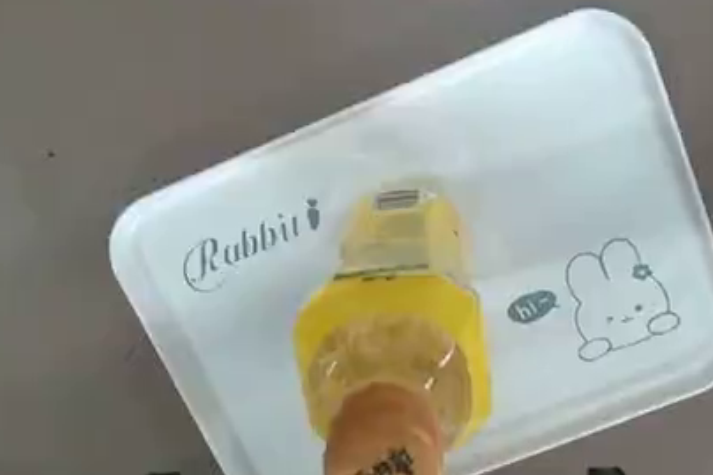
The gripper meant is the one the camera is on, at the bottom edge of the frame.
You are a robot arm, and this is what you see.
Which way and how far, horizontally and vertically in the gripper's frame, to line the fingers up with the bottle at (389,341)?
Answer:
Left 0.3cm / up 2.1cm.
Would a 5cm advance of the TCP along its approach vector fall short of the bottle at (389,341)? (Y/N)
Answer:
N.
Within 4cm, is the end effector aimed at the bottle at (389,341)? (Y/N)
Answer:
Y.
